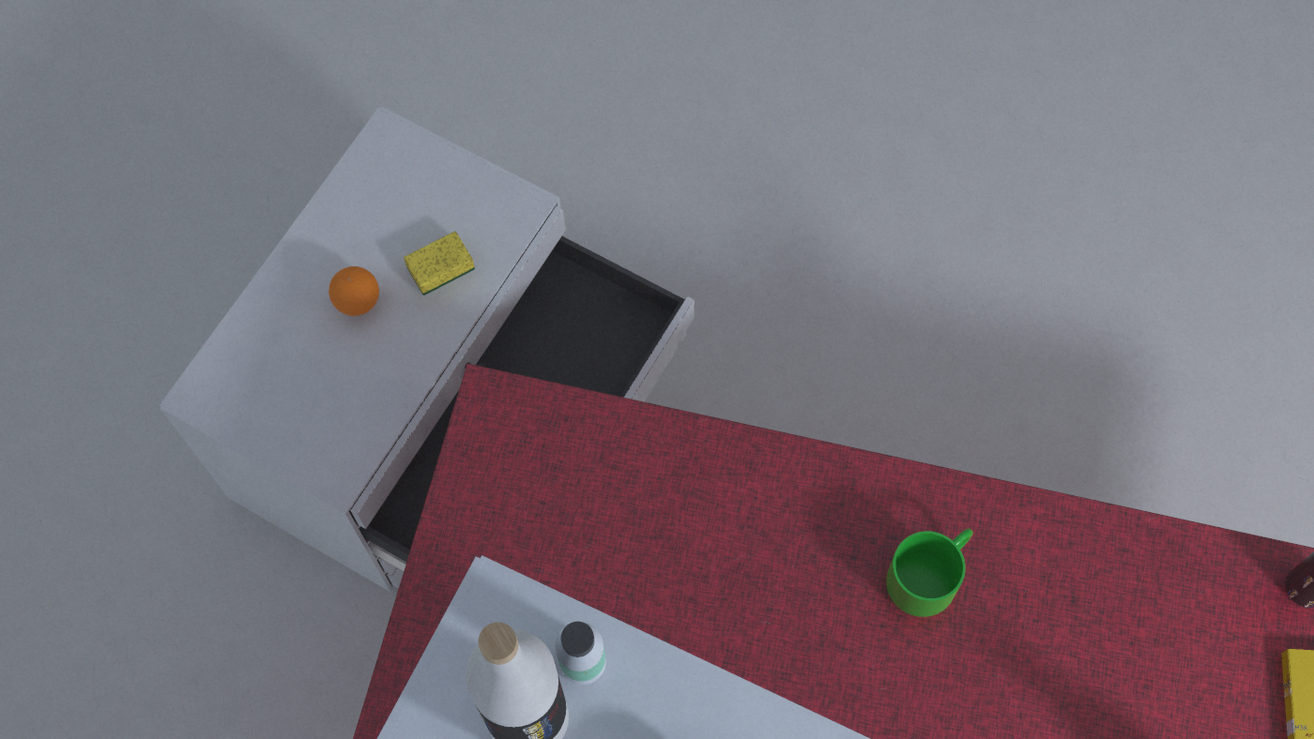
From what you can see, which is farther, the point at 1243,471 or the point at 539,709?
the point at 1243,471

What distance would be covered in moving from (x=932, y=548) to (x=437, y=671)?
75.4 cm

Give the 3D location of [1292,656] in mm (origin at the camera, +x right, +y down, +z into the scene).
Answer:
(769, 348, 2100)

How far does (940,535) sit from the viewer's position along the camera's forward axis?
2.111 m

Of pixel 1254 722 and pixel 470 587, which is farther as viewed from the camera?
pixel 1254 722

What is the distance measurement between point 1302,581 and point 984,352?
3.000 ft

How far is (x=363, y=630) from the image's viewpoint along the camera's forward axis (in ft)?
9.074

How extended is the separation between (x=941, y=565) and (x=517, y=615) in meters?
0.700

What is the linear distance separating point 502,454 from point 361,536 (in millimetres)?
391

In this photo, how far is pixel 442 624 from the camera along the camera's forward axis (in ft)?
5.476

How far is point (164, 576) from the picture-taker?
2.805m

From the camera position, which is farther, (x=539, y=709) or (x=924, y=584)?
(x=924, y=584)

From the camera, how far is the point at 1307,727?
2067 mm

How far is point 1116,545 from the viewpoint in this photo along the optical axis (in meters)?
2.182

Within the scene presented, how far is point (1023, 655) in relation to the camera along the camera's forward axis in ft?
6.988

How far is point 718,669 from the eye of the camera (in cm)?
164.9

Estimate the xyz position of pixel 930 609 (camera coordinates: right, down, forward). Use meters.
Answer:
(0.334, 0.292, 2.117)
